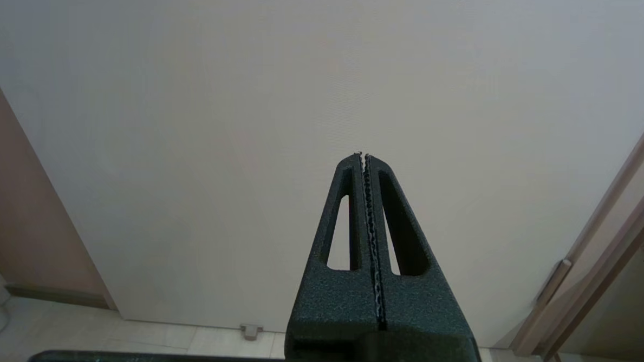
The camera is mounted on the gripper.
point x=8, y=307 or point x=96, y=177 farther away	point x=8, y=307
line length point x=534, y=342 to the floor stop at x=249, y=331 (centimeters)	64.9
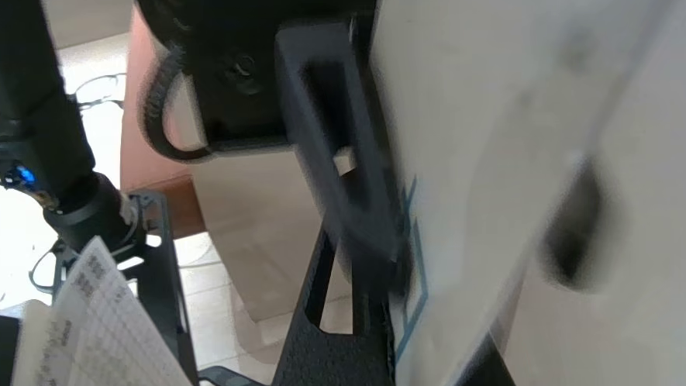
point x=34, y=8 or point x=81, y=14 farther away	point x=81, y=14
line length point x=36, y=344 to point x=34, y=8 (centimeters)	25.0
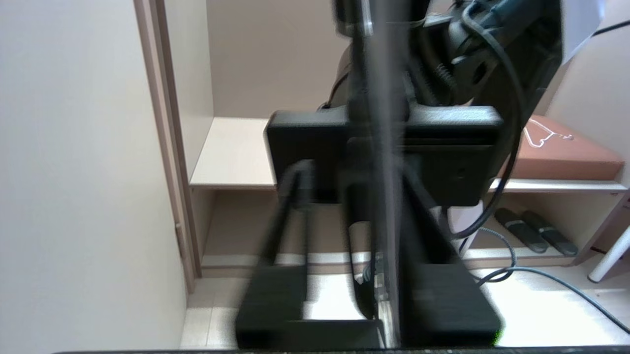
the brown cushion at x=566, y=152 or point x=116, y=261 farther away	brown cushion at x=566, y=152
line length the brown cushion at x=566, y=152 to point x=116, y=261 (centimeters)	138.7
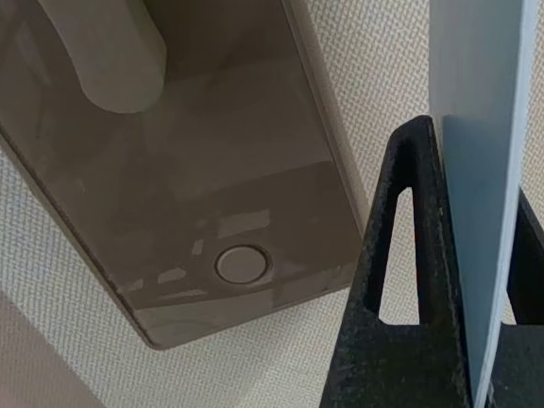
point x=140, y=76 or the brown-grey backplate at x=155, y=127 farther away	brown-grey backplate at x=155, y=127
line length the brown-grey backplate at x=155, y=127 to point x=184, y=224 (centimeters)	3.1
